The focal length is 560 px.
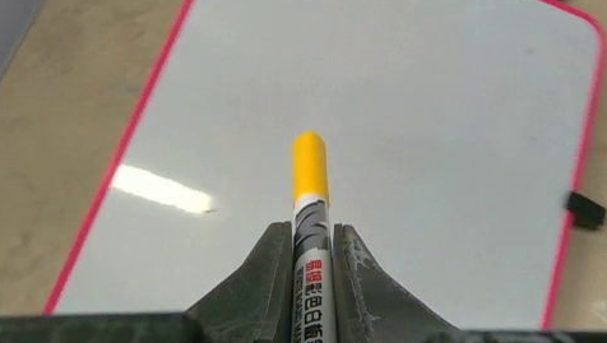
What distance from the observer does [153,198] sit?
1.116ft

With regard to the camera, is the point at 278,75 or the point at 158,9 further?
the point at 158,9

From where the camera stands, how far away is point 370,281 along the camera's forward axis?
0.100m

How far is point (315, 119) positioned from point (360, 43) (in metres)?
0.065

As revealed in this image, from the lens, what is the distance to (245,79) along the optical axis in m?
0.361

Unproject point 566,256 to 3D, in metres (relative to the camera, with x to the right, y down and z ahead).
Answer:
(0.190, 0.062, 0.395)

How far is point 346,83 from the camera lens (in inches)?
14.81

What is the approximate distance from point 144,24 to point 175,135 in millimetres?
377

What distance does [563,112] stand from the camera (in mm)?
386

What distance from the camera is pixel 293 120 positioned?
1.184 feet

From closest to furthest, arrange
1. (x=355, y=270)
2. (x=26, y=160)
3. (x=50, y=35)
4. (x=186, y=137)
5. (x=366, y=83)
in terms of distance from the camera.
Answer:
(x=355, y=270) → (x=186, y=137) → (x=366, y=83) → (x=26, y=160) → (x=50, y=35)

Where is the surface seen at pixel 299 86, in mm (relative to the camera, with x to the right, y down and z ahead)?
(-3, -57, 368)

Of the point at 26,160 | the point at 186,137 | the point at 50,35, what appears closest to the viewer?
the point at 186,137

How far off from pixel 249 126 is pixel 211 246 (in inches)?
3.09

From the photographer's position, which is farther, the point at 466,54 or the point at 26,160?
the point at 26,160

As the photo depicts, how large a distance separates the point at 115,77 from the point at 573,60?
49.5 cm

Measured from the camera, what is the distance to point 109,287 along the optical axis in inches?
12.92

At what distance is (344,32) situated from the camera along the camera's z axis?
0.382m

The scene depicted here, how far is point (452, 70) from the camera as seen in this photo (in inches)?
15.16

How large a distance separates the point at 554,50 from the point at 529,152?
81 millimetres

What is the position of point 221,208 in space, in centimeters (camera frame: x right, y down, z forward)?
(-5.0, 2.2, 34.4)

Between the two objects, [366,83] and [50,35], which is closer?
[366,83]

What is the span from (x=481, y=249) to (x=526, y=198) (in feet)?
0.164
